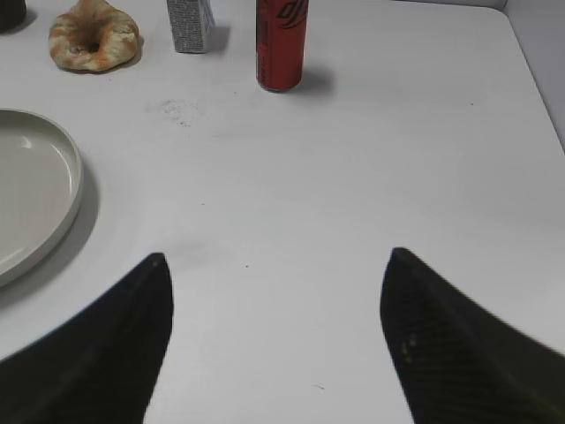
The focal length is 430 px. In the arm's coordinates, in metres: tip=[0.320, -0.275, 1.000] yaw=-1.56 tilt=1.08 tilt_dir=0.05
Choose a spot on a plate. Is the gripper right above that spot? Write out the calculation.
Plate: pixel (40, 158)
Going straight down, the gripper lands: below the picture
Offset right in the picture ~ -0.245 m
Offset up in the picture ~ 0.245 m
Picture right, in the arm's axes = (cos(yaw), sin(yaw)) = (cos(-1.56), sin(-1.56)) = (0.011, -1.000)
Picture up, in the arm's axes = (-sin(yaw), cos(yaw)) = (1.000, 0.011)
Move = offset right * picture right + offset up * picture up = -0.245 * (0.011, -1.000) + 0.245 * (1.000, 0.011) = (0.242, 0.248) m
New position = tip + move = (0.320, -0.275) + (0.242, 0.248) = (0.562, -0.027) m
Length of the move = sqrt(0.242**2 + 0.248**2) = 0.347 m
Lined up (within 0.02 m)? 0.347 >= 0.02, so no
